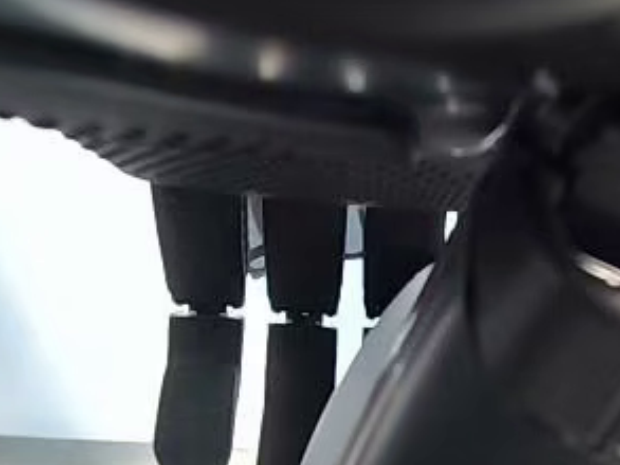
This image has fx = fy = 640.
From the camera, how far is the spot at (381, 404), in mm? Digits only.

71

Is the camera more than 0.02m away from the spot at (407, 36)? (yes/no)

Yes.

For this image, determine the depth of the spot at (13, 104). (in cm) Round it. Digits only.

7

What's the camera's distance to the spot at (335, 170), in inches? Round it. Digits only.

3

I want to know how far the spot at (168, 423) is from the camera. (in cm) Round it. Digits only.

14

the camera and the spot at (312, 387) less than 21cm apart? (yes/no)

Yes.

